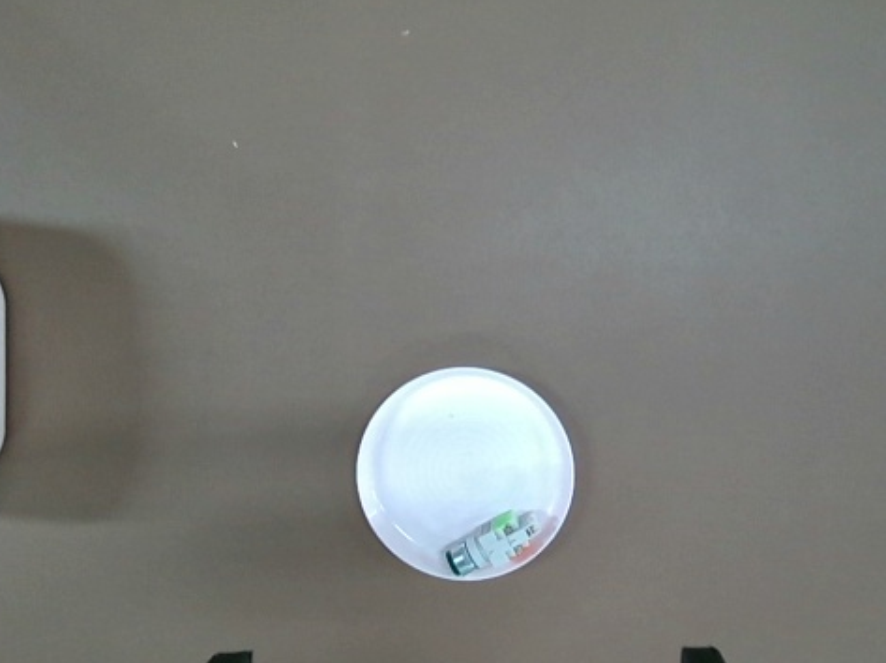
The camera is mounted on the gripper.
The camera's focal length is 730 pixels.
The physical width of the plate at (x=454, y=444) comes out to 186 mm.
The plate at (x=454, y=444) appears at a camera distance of 624 mm.
